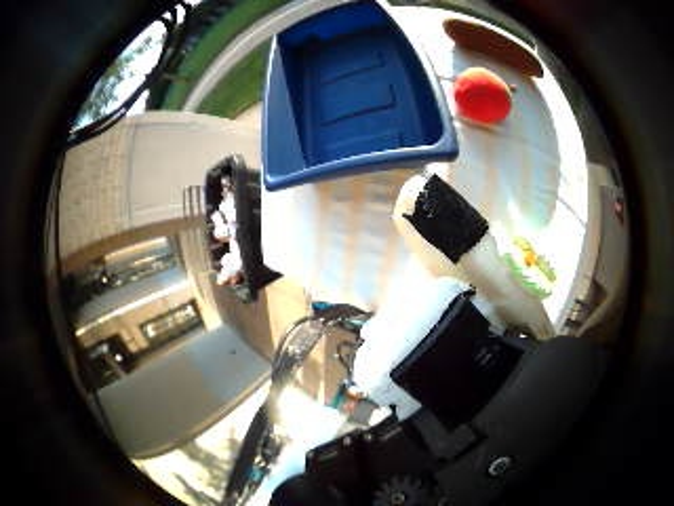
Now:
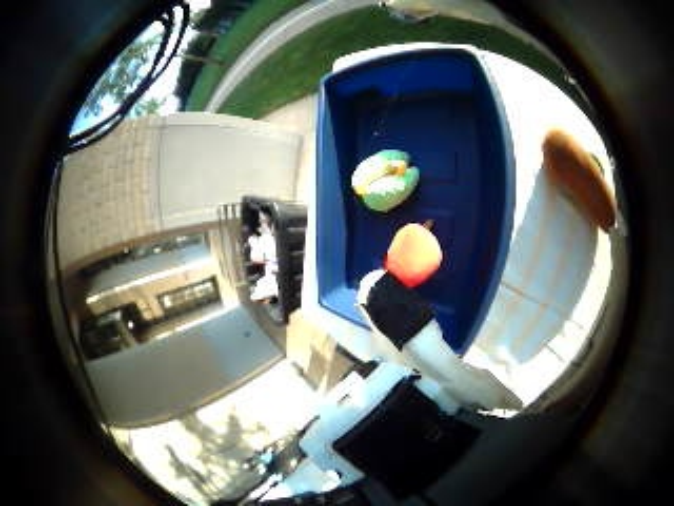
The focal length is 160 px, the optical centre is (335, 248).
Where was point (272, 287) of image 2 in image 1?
[236, 261]
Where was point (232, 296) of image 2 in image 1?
[213, 314]
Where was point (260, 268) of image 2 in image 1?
[225, 248]
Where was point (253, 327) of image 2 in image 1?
[239, 344]
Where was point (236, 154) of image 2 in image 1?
[203, 150]
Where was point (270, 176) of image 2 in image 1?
hidden
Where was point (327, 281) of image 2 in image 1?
[274, 164]
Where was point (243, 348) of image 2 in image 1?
[231, 367]
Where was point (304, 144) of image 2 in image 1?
hidden
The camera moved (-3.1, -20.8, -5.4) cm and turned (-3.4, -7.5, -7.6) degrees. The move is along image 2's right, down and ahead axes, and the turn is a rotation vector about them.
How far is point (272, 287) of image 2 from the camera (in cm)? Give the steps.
In image 1: (236, 261)
Lens distortion: too large to triangulate
Depth by eye ~ 68.3 cm
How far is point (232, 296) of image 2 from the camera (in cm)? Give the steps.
In image 1: (213, 314)
Lens distortion: too large to triangulate
Depth by eye ~ 406.1 cm
